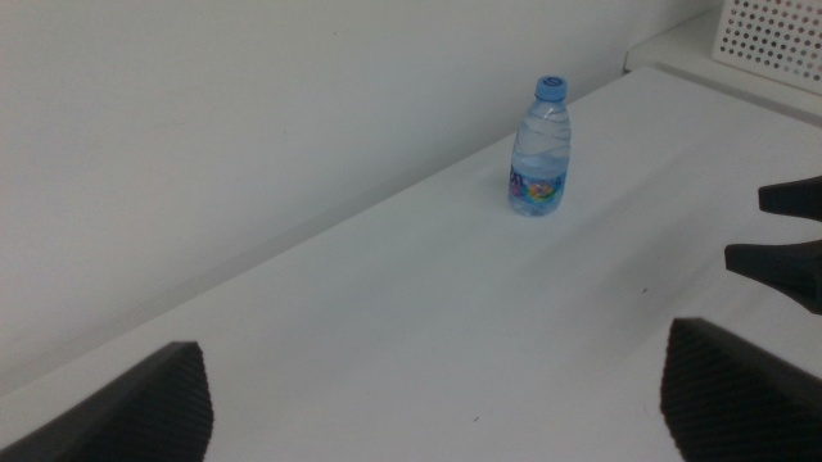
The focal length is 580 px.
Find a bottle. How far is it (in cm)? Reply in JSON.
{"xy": [540, 148], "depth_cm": 65.0}
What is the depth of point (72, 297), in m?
0.593
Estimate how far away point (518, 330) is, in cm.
58.3
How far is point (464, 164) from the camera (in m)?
0.791
